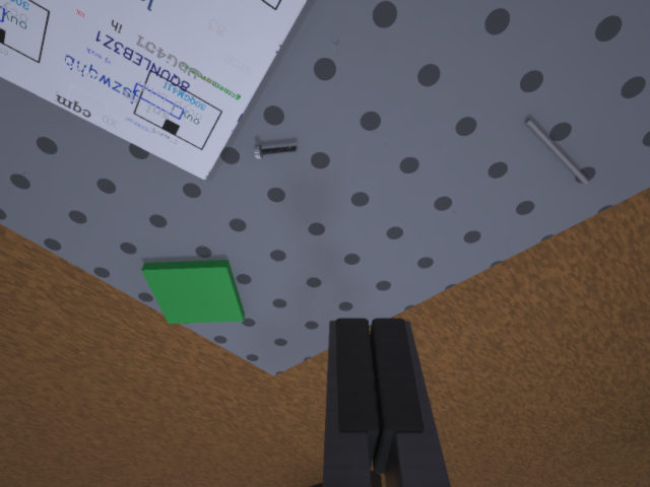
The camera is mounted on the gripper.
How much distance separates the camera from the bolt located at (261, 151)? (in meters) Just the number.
0.281
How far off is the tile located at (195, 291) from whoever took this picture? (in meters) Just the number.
0.373
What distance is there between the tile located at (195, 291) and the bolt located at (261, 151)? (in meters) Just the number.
0.156
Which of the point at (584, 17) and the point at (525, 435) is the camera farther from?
point at (525, 435)
